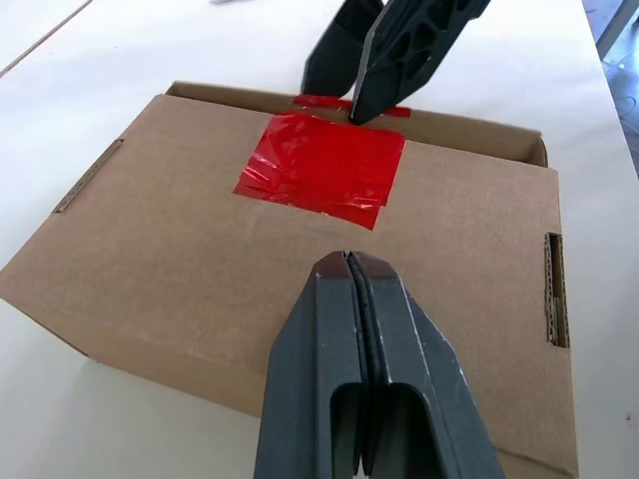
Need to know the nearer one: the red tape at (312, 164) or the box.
The box
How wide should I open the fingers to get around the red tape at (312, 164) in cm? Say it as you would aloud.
Five centimetres
